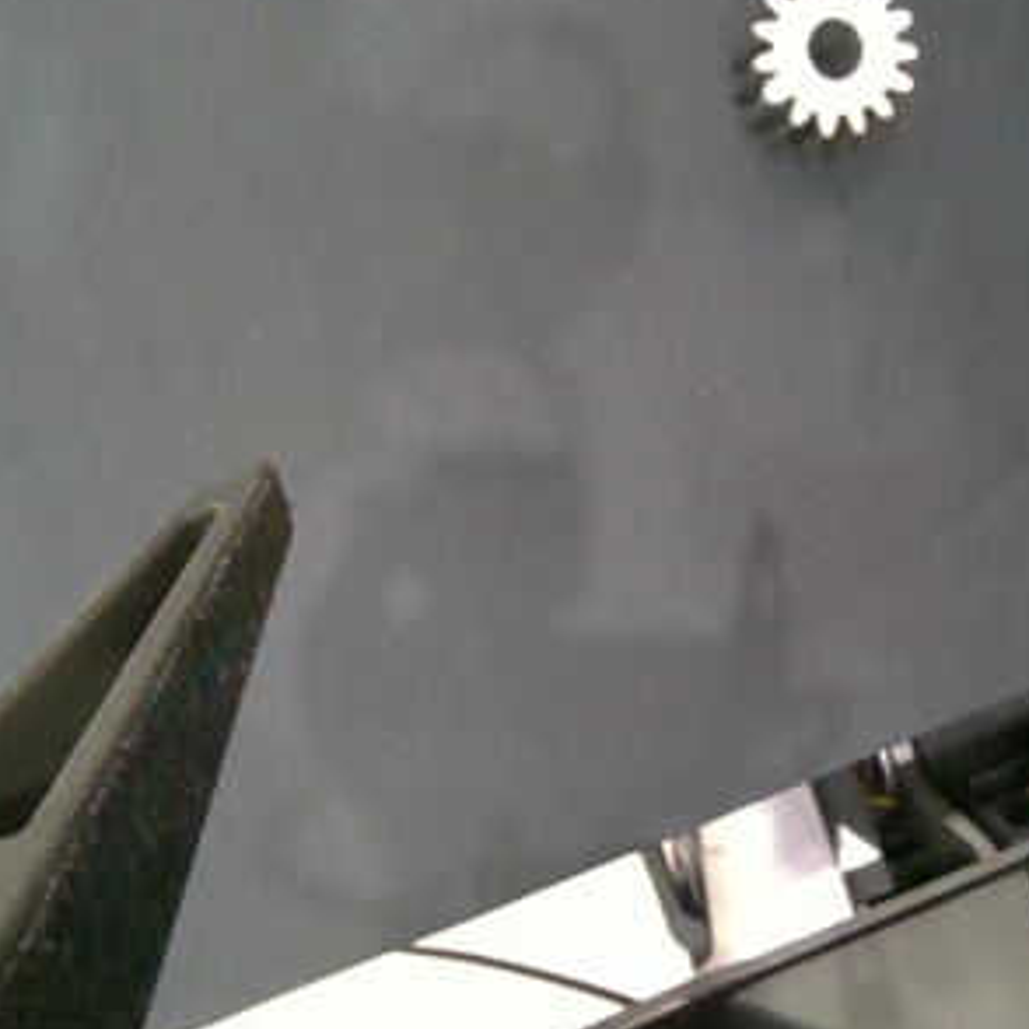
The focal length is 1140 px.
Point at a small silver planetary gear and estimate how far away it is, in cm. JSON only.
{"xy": [831, 57], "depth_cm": 29.8}
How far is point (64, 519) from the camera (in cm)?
29.4
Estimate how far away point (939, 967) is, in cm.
38.1
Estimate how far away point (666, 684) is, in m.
0.324
